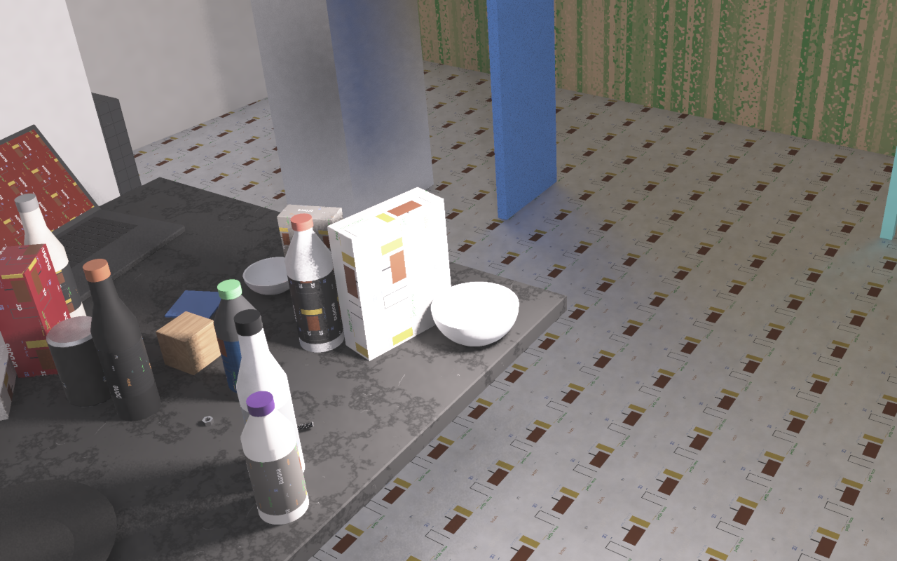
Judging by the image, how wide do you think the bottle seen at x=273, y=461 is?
0.06 metres
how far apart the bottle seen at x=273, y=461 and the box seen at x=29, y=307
0.52 metres
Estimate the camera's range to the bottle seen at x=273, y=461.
1.05 metres
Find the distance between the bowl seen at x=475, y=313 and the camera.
1.43 metres
